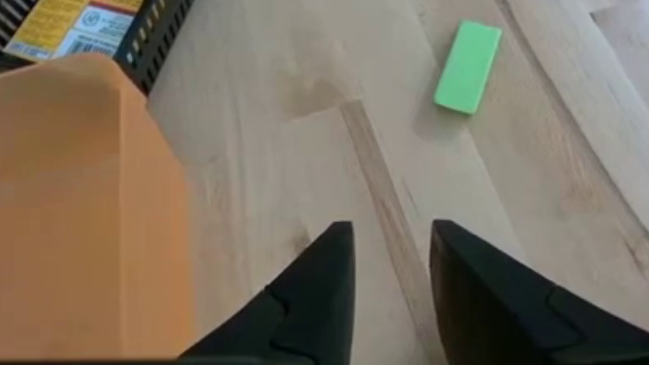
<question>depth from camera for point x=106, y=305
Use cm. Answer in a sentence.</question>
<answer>The estimated depth of point x=106, y=305 from the camera is 24.0 cm.</answer>
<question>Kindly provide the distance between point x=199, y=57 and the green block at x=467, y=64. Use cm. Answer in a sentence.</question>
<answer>A straight line from point x=199, y=57 to the green block at x=467, y=64 would be 13.9 cm long.</answer>
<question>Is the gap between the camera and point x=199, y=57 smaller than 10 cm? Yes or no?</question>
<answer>No</answer>
